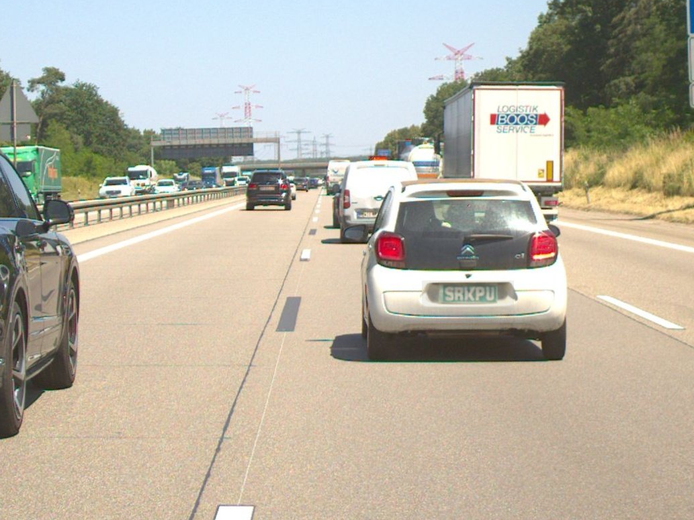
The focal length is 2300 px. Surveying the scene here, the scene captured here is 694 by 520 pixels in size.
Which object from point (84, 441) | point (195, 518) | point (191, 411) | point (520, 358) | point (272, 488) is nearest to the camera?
point (195, 518)

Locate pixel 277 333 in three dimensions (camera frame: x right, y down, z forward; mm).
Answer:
(-621, 657, 20706)

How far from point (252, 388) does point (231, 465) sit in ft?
13.5

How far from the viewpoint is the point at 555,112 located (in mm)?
63437

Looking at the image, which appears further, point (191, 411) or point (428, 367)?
point (428, 367)

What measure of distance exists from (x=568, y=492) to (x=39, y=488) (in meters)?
2.48

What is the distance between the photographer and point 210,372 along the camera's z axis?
1710 centimetres

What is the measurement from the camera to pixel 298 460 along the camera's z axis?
1198cm

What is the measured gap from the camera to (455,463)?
11.8 metres

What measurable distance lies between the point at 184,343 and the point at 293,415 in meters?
5.51

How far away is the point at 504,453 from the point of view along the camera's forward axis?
40.2 feet

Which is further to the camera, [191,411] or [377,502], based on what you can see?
[191,411]

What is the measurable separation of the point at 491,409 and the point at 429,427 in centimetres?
101

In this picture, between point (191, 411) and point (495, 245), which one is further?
point (495, 245)

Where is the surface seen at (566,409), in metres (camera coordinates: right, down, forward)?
(1.37, 0.93, 14.49)

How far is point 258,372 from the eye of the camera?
17.1 meters

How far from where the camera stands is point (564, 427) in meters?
13.4

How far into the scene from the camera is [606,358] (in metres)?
18.1

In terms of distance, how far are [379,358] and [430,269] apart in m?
1.47

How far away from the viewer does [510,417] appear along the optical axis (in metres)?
14.0

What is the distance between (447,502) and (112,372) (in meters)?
6.85

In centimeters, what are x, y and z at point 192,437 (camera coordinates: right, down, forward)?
(-86, 99, 1288)

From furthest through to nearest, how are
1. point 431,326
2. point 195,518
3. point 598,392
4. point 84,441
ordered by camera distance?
point 431,326 > point 598,392 > point 84,441 > point 195,518
